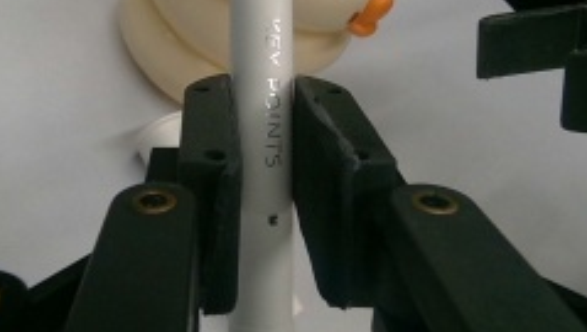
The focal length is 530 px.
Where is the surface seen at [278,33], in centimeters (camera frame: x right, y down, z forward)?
(-0.3, -2.3, 9.1)

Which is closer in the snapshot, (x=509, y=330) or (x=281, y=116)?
(x=509, y=330)

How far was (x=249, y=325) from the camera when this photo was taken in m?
0.09

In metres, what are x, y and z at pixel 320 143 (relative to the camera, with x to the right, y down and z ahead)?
(0.004, -0.003, 0.083)

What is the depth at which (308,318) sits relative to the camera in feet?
0.74

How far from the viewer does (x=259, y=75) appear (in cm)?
9.1

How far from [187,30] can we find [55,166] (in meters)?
0.07

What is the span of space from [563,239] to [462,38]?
0.17 m

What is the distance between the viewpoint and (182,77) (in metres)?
0.22

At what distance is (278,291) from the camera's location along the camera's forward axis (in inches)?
3.65

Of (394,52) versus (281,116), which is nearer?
(281,116)

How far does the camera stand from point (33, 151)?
0.625ft

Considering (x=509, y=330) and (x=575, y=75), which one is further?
(x=575, y=75)

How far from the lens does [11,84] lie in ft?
0.65

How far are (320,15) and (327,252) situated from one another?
0.419 feet

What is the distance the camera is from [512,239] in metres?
0.33

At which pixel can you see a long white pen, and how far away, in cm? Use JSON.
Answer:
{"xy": [261, 8], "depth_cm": 9.0}

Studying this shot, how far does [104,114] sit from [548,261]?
0.891 feet
